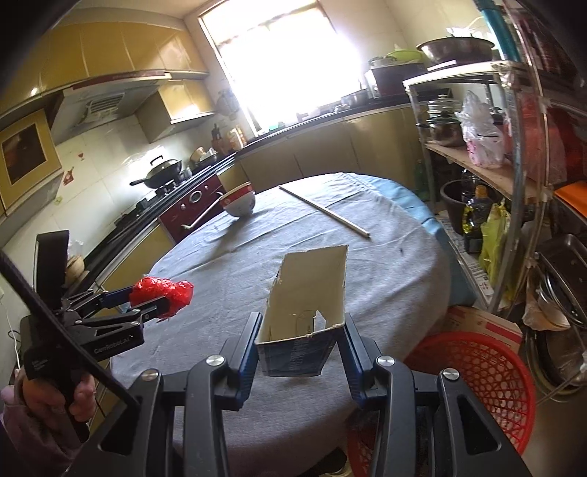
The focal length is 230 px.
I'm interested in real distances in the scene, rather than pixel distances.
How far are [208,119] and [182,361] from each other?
93.55 inches

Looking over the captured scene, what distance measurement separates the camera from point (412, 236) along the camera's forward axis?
0.321 meters

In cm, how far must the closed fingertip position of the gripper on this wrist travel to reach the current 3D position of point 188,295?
16.1

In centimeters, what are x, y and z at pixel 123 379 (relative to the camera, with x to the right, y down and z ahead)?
(-36.7, 25.4, 31.7)

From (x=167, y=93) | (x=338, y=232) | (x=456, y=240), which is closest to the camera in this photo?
(x=338, y=232)

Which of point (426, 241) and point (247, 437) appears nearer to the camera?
point (247, 437)

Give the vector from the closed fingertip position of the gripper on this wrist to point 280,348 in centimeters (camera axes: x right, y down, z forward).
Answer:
(-0.9, 0.5, -3.0)

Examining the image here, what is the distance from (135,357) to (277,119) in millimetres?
2234

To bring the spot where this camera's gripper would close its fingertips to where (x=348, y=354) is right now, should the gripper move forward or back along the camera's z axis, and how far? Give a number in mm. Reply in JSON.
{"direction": "back", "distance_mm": 41}

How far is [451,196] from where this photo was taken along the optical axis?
2.819ft

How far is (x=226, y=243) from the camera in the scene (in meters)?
0.618

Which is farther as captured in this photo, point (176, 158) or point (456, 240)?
point (176, 158)

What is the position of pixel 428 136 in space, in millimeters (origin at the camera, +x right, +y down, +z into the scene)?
(603, -563, 796)

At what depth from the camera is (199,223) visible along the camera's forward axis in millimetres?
1122

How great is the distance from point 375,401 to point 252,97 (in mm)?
2463

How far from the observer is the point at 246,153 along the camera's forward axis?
5.264 ft

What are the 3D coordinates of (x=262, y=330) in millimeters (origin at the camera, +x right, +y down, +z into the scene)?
(-17, 34, 104)

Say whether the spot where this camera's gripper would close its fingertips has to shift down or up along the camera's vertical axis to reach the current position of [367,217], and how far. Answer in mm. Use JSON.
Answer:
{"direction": "up", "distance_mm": 122}

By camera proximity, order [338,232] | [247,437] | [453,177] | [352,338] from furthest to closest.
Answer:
1. [453,177]
2. [338,232]
3. [247,437]
4. [352,338]

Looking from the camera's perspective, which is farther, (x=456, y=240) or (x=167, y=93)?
(x=167, y=93)

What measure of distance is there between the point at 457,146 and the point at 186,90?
209.5cm

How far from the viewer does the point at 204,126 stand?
1931mm

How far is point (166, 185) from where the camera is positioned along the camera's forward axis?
47.58 inches

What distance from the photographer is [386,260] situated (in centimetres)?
32.2

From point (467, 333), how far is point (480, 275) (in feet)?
1.965

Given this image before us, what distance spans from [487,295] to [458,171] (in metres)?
0.732

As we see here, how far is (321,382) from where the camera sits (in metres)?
0.217
